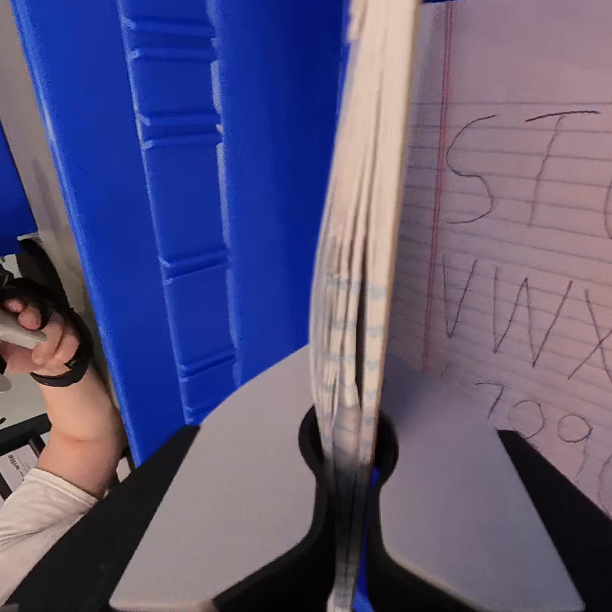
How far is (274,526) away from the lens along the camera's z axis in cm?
6.9

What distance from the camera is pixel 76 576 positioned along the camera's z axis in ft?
0.208

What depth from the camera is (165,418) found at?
0.216m

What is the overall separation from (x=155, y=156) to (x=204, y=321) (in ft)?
0.217

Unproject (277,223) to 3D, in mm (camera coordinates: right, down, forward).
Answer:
(-11, -32, 208)

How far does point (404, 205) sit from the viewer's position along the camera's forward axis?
18.2cm

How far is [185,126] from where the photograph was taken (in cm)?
17.2

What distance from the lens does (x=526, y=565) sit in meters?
0.060

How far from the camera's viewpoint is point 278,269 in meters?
0.218

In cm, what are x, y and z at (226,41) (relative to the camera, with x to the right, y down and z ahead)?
(-2.3, -8.0, 16.9)

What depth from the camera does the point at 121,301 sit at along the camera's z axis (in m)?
0.186

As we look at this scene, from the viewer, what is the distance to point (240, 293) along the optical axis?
212 mm

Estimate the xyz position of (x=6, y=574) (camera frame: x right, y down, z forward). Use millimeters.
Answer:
(-391, 355, 611)
